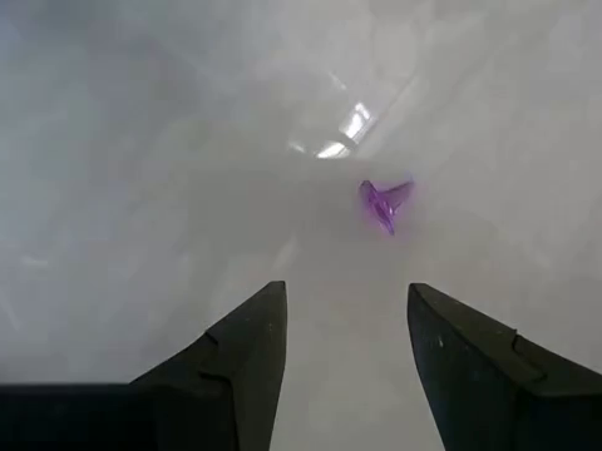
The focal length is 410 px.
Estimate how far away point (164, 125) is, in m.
0.14
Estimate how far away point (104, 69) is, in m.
0.14
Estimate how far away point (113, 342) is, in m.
0.16
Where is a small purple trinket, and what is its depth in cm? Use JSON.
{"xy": [381, 201], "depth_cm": 16.5}
